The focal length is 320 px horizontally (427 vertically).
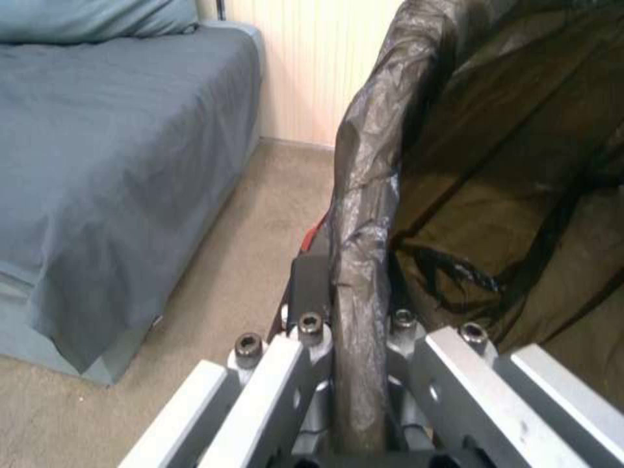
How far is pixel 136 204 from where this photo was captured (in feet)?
1.536

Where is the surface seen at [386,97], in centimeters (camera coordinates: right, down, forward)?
(2.9, -3.9, 11.9)

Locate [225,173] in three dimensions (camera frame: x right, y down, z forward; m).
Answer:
(-0.193, -0.114, 0.740)

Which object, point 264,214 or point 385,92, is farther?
point 264,214

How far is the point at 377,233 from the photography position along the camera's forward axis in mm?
105

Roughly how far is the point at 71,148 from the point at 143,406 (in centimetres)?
33.3

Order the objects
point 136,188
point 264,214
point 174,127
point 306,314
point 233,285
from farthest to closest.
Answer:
point 264,214 > point 233,285 > point 174,127 > point 136,188 > point 306,314

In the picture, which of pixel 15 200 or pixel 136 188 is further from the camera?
pixel 136 188

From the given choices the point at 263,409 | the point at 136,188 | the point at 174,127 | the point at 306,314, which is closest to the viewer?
the point at 263,409

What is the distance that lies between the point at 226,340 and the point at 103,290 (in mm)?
262

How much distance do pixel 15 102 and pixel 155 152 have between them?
26.0 centimetres

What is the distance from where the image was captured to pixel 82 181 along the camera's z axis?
0.411m

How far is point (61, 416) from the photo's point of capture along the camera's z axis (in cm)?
53.2

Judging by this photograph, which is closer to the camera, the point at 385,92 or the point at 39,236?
the point at 385,92

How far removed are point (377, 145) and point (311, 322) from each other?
52 mm

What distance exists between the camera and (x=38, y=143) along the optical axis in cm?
45.4

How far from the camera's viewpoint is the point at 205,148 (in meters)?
0.644

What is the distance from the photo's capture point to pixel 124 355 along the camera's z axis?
0.564 m

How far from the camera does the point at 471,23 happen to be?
0.140 metres

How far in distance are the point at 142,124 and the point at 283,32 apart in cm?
60.7

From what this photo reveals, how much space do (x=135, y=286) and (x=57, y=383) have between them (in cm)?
25.0

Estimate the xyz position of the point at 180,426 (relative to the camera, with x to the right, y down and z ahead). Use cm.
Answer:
(-3.0, 3.3, 7.5)

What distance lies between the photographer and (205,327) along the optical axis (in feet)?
2.143
